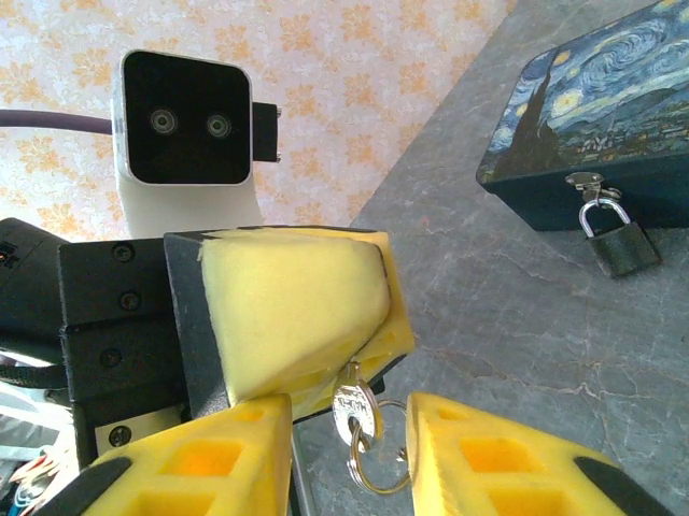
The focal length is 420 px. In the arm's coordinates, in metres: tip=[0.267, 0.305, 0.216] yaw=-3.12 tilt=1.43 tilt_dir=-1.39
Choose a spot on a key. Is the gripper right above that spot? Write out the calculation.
Key: at (353, 412)
Where the gripper would land: (350, 412)
Error right in the image ~ 0.000 m
Error up in the image ~ 0.000 m
Image right, in the arm's axes = (cos(yaw), sin(yaw)) = (cos(-3.12), sin(-3.12)) = (-1.000, -0.022)
Image up, in the arm's axes = (-sin(yaw), cos(yaw)) = (0.022, -1.000)
Move = error right * image right + error up * image up = 0.000 * (-1.000, -0.022) + 0.000 * (0.022, -1.000) = (0.000, 0.000) m
New position = tip + move = (0.267, 0.305) + (0.000, 0.000) = (0.267, 0.305) m
Distance to move = sqrt(0.000**2 + 0.000**2) = 0.000 m
Lined up (within 0.02 m)? 0.000 < 0.02, so yes
